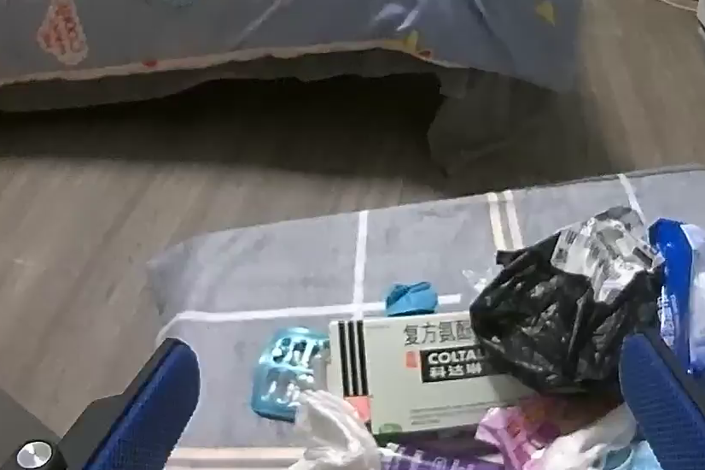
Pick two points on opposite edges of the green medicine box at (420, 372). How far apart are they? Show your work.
True span ≈ 9.3 cm
Edges: (335, 382), (489, 364)
Span in pixels = √((489 - 335)² + (382 - 364)²) = 155 px
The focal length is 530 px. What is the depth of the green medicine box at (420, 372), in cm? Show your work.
Distance = focal length · true span / span in pixels = 530 · 9.3 / 155 = 31.8 cm
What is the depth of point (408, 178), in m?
0.867
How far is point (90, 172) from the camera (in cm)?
95.3
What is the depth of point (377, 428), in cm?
28.8
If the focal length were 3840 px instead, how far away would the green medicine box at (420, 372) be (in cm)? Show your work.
Distance = focal length · true span / span in pixels = 3840 · 9.3 / 155 = 230.4 cm
